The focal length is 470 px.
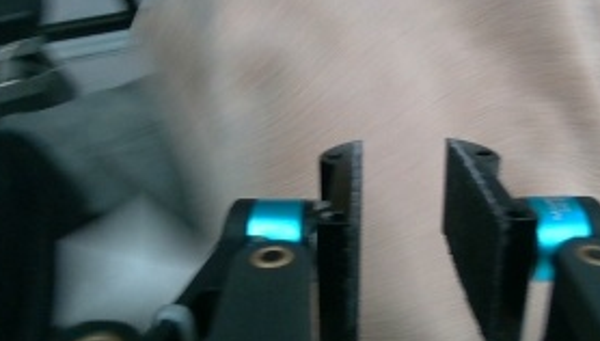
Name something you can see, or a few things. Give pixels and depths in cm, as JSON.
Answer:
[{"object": "towel", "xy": [547, 67], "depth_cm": 29.4}]

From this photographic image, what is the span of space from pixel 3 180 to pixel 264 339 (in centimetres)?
36.5

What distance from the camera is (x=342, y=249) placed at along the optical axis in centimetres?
8.1

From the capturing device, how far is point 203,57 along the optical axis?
13.41 inches

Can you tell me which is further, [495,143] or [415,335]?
[495,143]

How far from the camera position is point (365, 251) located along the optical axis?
0.230m

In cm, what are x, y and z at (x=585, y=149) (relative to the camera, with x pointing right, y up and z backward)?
(16.5, 1.2, -25.2)

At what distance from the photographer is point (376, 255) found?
0.228 meters

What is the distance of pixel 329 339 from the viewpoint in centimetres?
8.8

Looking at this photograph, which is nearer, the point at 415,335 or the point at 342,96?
the point at 415,335

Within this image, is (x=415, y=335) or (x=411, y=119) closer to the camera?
(x=415, y=335)

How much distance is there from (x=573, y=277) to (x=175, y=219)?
33.3 centimetres

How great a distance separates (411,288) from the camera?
0.217m

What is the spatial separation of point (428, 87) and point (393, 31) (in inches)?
2.46

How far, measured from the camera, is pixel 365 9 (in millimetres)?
350

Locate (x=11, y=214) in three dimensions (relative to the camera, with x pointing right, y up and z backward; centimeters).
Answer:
(-19.5, -3.0, -34.4)

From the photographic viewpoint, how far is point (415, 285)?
0.714 ft

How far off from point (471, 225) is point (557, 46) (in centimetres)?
26.8
